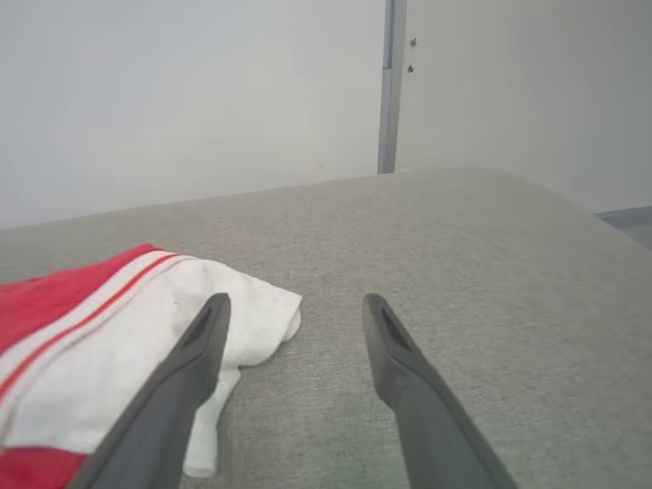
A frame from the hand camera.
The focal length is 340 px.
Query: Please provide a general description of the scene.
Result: A red and white cloth item lies crumpled on the left side of a grey surface. Two dark gripper fingers extend into view from the bottom, and pale walls or panels with a vertical grey strip stand in the background.
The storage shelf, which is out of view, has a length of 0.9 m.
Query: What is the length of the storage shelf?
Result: The storage shelf is 0.9 m long.
Query: What is the direct line distance between the spot at pixel (x=545, y=292) and the spot at pixel (x=229, y=37) (mm)?
Result: 468
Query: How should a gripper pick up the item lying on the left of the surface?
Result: Pinch a raised fold and lift gently.
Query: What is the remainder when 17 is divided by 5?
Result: The remainder is 2.
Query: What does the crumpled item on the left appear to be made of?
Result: Soft fabric
